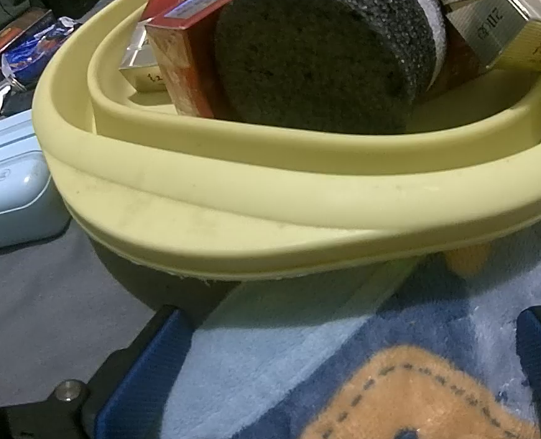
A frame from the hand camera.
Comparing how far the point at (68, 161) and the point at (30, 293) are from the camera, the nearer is the point at (68, 161).
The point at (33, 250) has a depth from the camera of 15.0 centimeters.
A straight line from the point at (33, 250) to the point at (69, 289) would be 3.5 centimeters long.
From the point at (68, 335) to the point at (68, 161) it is 6.7 centimeters.
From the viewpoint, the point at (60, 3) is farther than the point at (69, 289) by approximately 12.2 centimeters.
